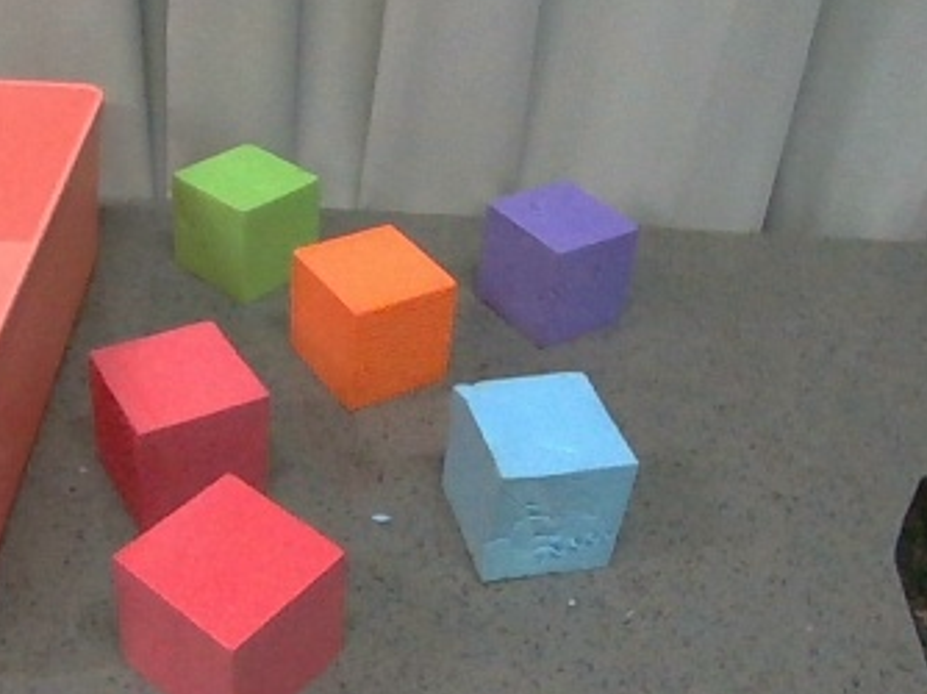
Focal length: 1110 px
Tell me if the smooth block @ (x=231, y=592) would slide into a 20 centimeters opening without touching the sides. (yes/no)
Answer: yes
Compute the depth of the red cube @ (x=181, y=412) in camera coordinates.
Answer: 45.2 centimeters
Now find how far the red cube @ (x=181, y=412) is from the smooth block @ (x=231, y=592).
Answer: 9.7 centimeters
